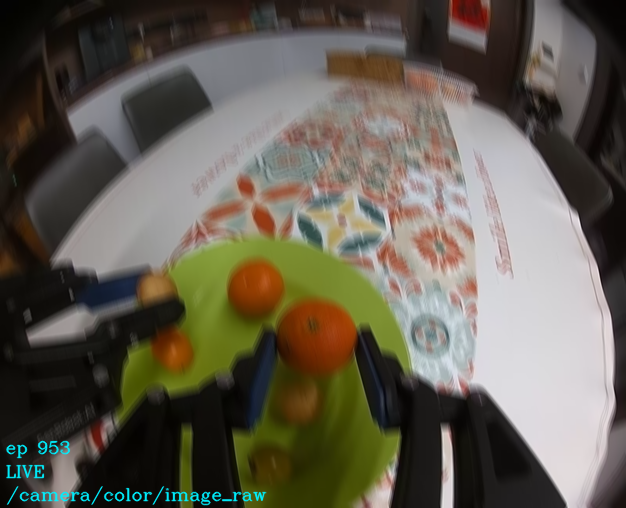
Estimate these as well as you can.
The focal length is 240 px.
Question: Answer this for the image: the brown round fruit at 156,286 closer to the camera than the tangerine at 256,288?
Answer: Yes.

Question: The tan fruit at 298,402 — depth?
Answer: 12.1 cm.

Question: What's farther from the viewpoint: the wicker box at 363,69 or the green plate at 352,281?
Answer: The wicker box.

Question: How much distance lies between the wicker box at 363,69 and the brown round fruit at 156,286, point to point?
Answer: 86.6 cm.

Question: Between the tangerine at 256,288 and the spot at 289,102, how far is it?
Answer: 51.5 cm.

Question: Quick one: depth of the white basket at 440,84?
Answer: 51.8 cm.

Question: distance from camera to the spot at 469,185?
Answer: 27.8 cm.

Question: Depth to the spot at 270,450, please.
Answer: 10.4 cm.

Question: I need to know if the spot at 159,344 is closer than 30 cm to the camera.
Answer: Yes.

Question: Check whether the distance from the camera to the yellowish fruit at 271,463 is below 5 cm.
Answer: No.

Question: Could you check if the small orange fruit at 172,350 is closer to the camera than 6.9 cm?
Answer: No.

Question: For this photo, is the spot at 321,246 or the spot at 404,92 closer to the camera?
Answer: The spot at 321,246.

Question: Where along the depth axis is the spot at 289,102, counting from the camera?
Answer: 47.0 cm.

